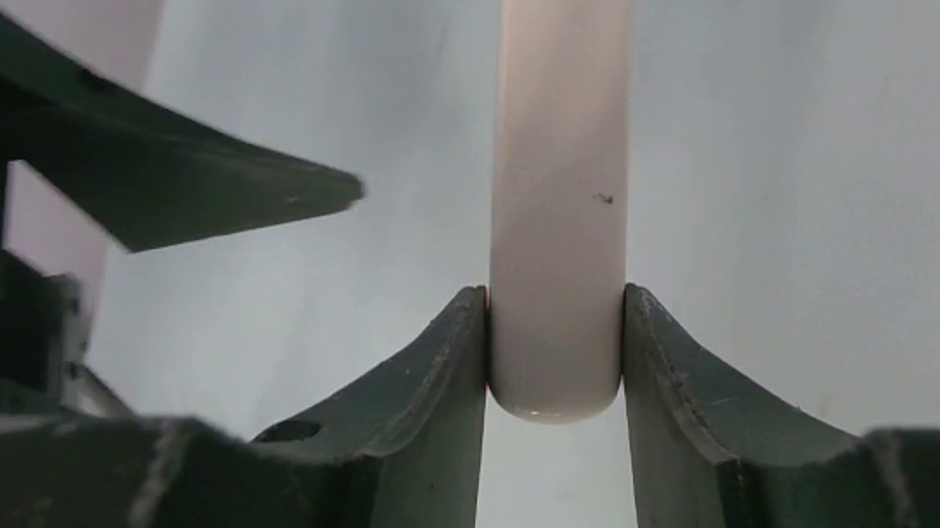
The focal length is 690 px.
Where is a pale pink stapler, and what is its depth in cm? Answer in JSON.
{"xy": [558, 204], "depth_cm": 13.9}
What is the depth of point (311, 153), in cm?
39.3
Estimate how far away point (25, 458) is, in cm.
3.4
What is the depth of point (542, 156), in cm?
14.0
